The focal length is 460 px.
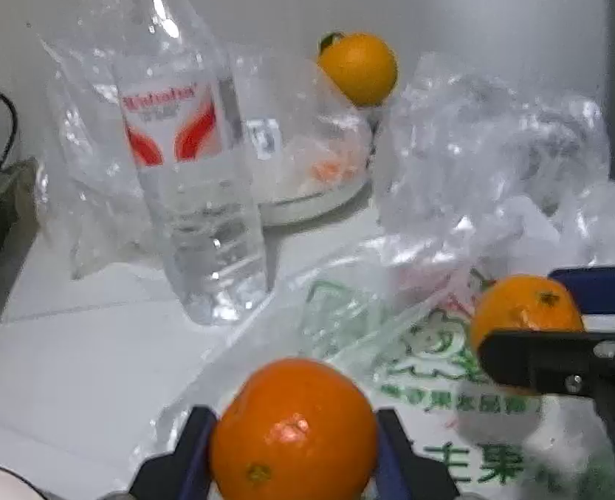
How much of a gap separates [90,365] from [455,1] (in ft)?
2.163

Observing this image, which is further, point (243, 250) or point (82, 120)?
point (82, 120)

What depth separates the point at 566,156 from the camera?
23.1cm

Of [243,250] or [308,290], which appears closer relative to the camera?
[308,290]

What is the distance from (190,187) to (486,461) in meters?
0.202

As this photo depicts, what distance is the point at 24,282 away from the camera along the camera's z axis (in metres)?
0.374

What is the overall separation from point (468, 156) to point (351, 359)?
12.8 centimetres

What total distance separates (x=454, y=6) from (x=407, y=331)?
56.4 cm

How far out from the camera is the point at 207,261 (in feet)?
0.874

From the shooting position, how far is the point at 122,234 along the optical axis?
36.1 centimetres

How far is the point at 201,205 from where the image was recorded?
247 mm

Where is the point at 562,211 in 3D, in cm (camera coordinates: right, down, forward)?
(15.2, -2.7, 24.1)

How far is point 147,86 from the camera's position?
213 mm

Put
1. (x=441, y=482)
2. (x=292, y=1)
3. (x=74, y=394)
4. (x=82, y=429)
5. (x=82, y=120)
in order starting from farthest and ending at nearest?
(x=292, y=1), (x=82, y=120), (x=74, y=394), (x=82, y=429), (x=441, y=482)

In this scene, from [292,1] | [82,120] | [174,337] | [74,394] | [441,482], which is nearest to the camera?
[441,482]

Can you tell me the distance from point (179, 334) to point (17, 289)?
0.682 ft

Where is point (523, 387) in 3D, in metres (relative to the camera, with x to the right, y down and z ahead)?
(0.067, 0.040, 0.122)

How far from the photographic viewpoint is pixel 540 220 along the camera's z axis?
0.770 ft

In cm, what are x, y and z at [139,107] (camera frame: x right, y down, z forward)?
(-8.6, -7.7, 21.8)

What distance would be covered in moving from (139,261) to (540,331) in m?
0.332

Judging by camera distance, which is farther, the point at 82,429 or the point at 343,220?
the point at 343,220

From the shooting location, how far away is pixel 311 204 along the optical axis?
0.364m

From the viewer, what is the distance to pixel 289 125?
0.370 metres
